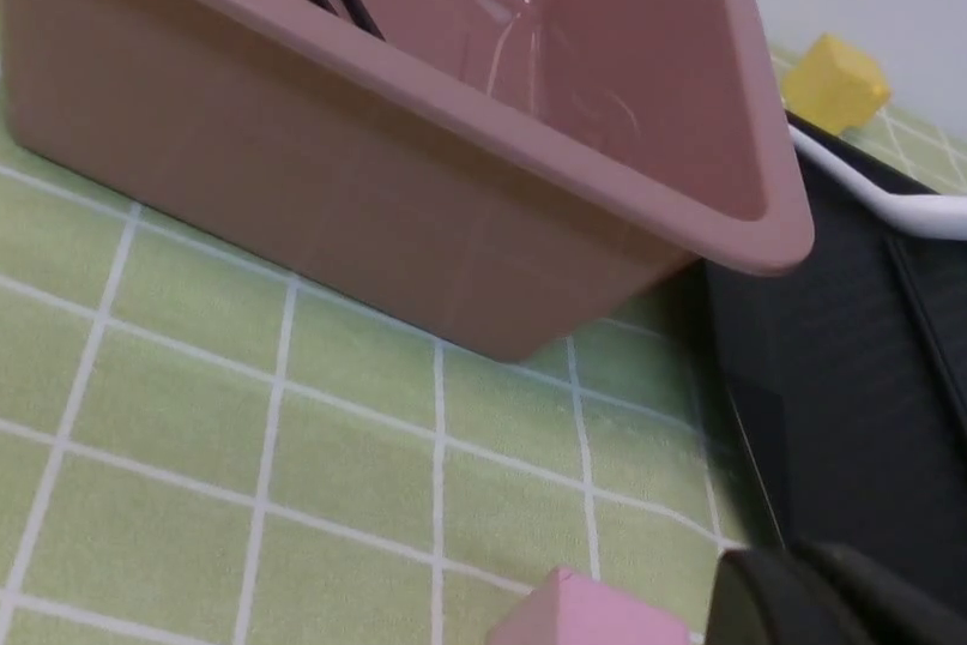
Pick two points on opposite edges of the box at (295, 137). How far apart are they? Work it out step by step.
Physical size ≈ 20.9 cm
Endpoints: (14, 137), (790, 137)
Apparent size = 790 - 14 = 776 px
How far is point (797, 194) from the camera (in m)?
0.28
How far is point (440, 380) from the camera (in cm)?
30.6
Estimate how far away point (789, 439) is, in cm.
35.9
